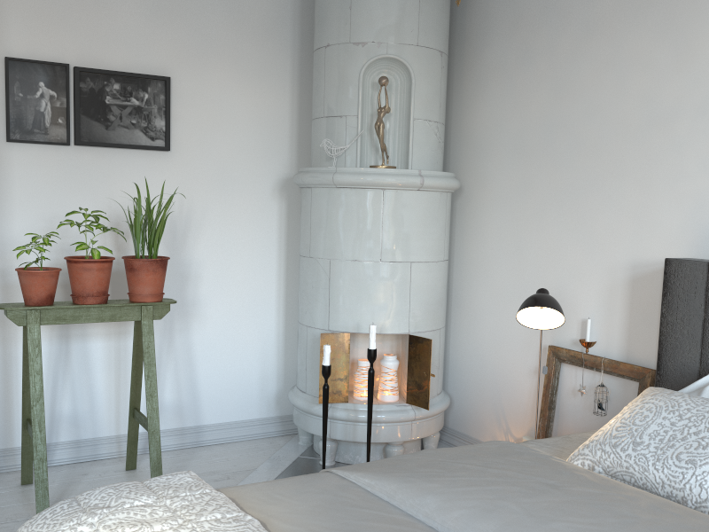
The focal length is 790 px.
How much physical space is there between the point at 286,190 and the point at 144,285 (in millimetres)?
1082

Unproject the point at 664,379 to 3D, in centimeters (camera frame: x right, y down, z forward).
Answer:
(104, 38, 262)

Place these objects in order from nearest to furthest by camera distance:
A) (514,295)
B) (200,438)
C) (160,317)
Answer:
(160,317), (514,295), (200,438)

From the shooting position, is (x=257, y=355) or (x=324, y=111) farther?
(x=257, y=355)

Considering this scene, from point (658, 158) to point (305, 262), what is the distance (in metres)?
1.56

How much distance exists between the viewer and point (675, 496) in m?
1.73

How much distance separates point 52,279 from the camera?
2.95 meters

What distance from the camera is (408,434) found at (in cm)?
348

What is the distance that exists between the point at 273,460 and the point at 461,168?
1.65 m

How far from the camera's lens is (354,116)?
343 cm

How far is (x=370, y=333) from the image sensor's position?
316 cm

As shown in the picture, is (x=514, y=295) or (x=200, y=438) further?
(x=200, y=438)

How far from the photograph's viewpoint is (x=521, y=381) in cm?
347

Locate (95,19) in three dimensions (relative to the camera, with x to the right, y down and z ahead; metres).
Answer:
(-1.12, -1.06, 3.45)

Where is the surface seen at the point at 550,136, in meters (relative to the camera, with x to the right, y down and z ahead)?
(0.82, -0.54, 3.31)

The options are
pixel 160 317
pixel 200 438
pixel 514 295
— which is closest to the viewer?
pixel 160 317

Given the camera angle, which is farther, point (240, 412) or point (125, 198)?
point (240, 412)

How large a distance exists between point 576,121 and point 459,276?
39.2 inches

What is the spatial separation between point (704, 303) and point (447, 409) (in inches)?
66.7

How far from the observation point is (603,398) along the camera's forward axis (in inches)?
120

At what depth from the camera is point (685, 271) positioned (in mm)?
2550

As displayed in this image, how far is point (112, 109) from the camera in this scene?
11.5 ft

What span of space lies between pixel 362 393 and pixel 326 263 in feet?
1.98
